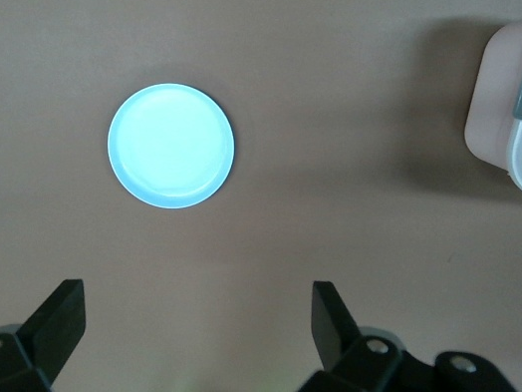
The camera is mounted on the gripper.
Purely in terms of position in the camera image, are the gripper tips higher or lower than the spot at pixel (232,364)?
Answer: Higher
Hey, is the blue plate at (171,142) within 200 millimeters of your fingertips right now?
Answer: No
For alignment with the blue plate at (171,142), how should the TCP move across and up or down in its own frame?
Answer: Left: 66 millimeters; up: 48 millimeters
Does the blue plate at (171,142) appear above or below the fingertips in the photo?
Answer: Above
